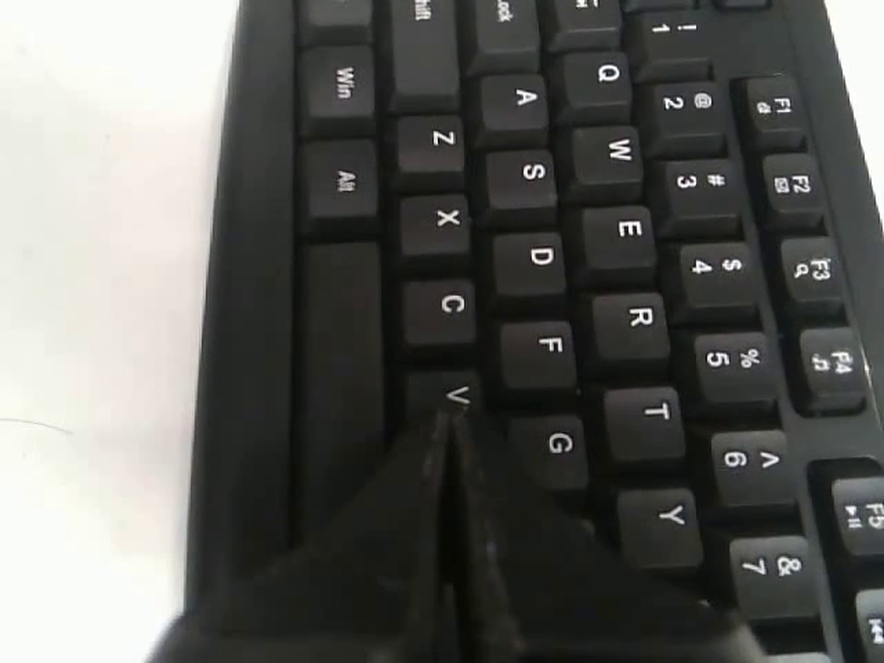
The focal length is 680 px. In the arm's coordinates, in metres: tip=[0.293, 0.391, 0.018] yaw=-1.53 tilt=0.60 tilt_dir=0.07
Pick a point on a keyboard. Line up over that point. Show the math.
Keyboard: at (539, 257)
Spot straight below the gripper: (449, 493)
Offset right in the image ≈ 0.018 m
Offset up in the image ≈ 0.047 m
Image right, in the arm's axes = (cos(yaw), sin(yaw)) = (cos(-1.53), sin(-1.53)) = (0.041, -0.999)
Image up, in the arm's axes = (-sin(yaw), cos(yaw)) = (0.999, 0.041)
Move = offset right × image right + offset up × image up = 0.018 × (0.041, -0.999) + 0.047 × (0.999, 0.041) = (0.048, -0.016) m
Target = tip + move = (0.293, 0.391) + (0.048, -0.016) = (0.341, 0.375) m
Length of the move = √(0.048² + (-0.016)²) = 0.051 m
Lined up before the move (within 0.02 m)? 0.051 ≥ 0.02, so no
